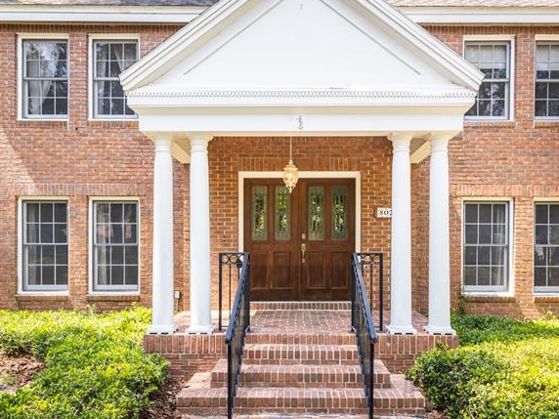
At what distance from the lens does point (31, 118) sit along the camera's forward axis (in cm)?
989

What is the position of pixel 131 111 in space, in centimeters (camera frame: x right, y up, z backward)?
(-299, 196, -999)

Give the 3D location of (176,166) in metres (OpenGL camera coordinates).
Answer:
(-2.00, 0.82, -9.50)

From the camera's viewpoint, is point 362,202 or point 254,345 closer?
point 254,345

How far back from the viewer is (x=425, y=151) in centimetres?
791

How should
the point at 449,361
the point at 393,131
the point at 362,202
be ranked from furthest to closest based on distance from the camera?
1. the point at 362,202
2. the point at 393,131
3. the point at 449,361

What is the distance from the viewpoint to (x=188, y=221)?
9.42 m

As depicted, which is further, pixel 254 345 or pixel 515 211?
pixel 515 211

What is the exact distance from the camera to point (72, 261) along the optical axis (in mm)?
9751

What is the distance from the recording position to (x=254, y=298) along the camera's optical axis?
355 inches

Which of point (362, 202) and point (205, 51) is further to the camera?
point (362, 202)

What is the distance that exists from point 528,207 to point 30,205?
1010 centimetres

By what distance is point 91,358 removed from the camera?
5.74 metres

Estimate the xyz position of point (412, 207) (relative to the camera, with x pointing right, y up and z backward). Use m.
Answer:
(2.68, 0.02, -9.38)

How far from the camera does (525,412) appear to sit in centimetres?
392

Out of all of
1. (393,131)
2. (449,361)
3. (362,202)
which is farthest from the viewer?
(362,202)

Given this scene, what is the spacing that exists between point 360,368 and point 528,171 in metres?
5.88

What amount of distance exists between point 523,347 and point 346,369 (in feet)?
7.56

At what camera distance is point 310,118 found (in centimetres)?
669

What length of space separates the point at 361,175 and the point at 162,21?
16.1ft

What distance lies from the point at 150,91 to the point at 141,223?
3.73 meters

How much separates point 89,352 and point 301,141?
523 centimetres

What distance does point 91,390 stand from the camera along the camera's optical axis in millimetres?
4715
